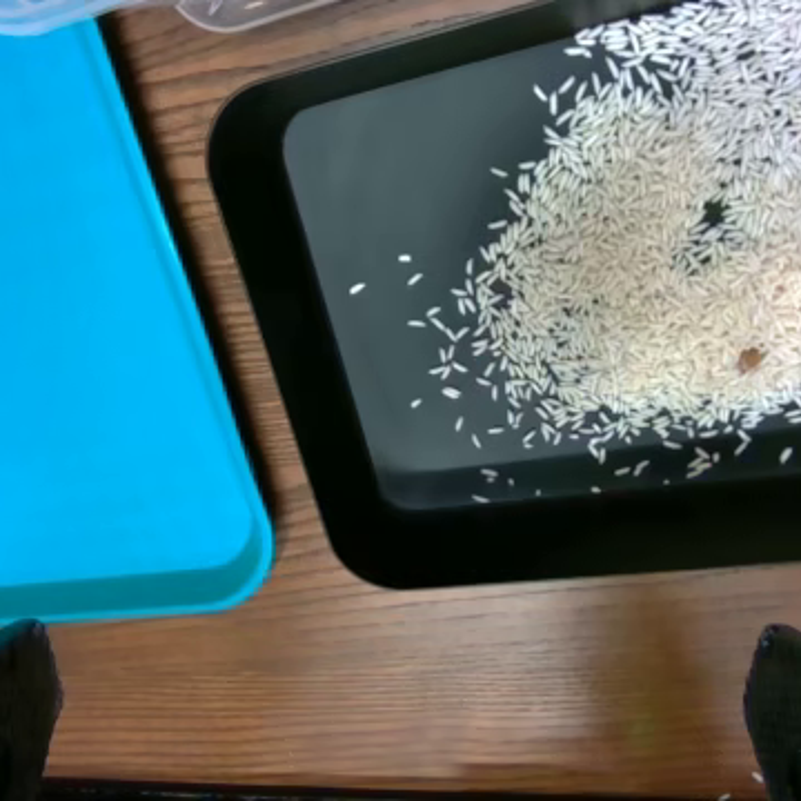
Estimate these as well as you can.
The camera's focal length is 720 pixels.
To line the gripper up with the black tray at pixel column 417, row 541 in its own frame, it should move 1 cm to the right and 11 cm down.
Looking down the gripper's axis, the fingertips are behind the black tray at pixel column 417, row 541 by 18 cm.
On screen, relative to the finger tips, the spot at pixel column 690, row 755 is lower.
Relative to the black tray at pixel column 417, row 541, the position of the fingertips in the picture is lower.
